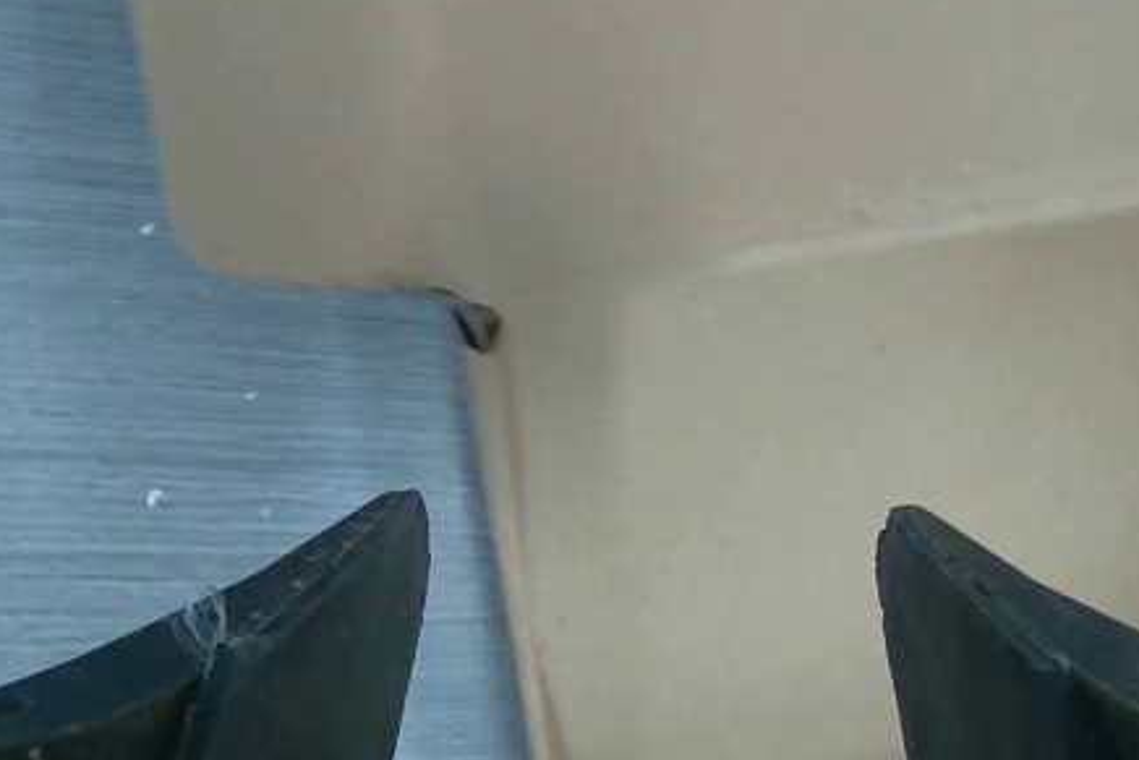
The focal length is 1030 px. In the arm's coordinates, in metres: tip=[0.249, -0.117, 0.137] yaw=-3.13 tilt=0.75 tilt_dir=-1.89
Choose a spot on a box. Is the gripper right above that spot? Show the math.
Box: pixel (944, 137)
Where the gripper would land: (512, 371)
Gap right in the picture ≈ 0.095 m
Gap up in the picture ≈ 0.059 m
Picture right, in the arm's axes = (cos(yaw), sin(yaw)) = (cos(-3.13), sin(-3.13)) = (-1.000, -0.012)
Picture up, in the arm's axes = (-sin(yaw), cos(yaw)) = (0.012, -1.000)
Move = gap right × picture right + gap up × picture up = 0.095 × (-1.000, -0.012) + 0.059 × (0.012, -1.000) = (-0.094, -0.060) m
Goal = tip + move = (0.249, -0.117) + (-0.094, -0.060) = (0.155, -0.177) m
Length of the move = √((-0.094)² + (-0.060)²) = 0.112 m
Lined up (within 0.02 m)? 0.112 ≥ 0.02, so no
